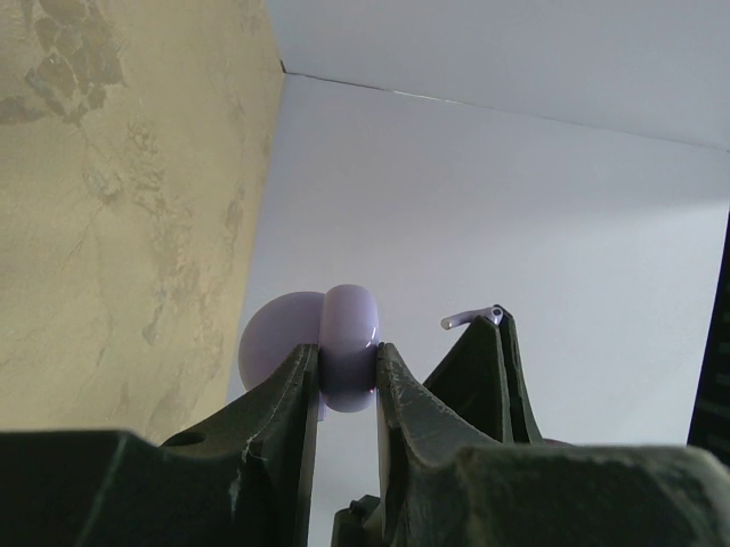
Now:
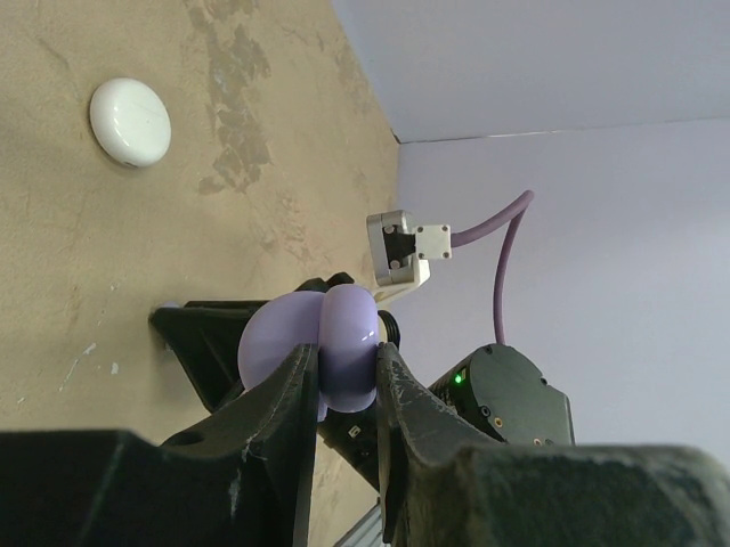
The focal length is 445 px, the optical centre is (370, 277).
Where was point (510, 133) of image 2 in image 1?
[405, 92]
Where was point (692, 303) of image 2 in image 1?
[533, 292]
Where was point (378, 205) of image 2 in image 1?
[253, 145]
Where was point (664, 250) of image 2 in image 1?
[521, 240]
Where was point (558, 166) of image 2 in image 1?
[445, 139]
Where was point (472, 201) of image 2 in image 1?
[356, 157]
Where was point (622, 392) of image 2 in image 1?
hidden
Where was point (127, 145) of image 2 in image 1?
out of view
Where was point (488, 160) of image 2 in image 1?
[379, 115]
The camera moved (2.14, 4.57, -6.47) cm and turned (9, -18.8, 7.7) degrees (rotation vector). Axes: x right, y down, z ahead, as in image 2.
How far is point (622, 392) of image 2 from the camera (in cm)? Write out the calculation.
Same point in image 1: hidden, so can't triangulate
Estimated depth ≈ 75.5 cm
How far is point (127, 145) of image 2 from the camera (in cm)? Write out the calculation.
Same point in image 1: out of view, so can't triangulate
Estimated depth ≈ 24.9 cm
